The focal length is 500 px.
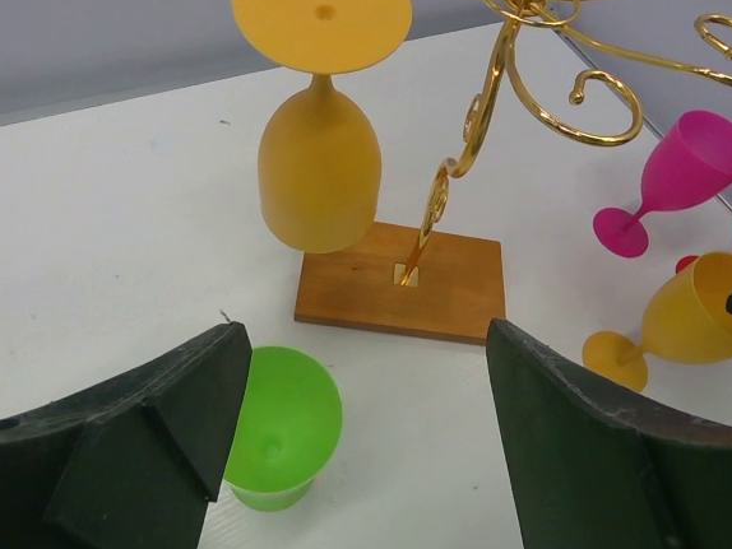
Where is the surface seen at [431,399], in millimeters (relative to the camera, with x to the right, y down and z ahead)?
(63, 119, 475)

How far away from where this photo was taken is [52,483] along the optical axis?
2.48 inches

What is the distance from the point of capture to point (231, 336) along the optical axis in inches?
5.17

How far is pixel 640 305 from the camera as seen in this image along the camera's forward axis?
1.866ft

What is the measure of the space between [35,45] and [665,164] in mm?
668

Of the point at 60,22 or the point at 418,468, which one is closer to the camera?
the point at 418,468

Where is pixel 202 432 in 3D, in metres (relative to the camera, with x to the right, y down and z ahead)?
(-0.036, 0.035, 0.112)

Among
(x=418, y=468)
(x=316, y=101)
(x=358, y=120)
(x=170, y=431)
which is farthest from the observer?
(x=418, y=468)

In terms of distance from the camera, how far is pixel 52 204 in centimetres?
51.1

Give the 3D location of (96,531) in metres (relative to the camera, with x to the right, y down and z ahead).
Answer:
(-0.039, 0.037, 0.073)

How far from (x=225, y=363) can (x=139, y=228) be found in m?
0.438

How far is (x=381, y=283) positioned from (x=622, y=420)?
0.432m

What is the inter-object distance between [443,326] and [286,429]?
0.191 meters

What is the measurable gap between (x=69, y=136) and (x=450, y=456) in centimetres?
52.4

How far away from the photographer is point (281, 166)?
0.937ft

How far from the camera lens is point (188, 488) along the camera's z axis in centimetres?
10.5

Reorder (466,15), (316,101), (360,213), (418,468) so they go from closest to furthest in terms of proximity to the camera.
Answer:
1. (316,101)
2. (360,213)
3. (418,468)
4. (466,15)

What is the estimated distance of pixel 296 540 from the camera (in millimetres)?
402

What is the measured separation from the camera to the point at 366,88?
66.8 centimetres

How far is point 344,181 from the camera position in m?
0.293

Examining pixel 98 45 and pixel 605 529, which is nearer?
pixel 605 529

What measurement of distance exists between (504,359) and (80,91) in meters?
0.644

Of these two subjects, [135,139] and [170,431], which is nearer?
[170,431]
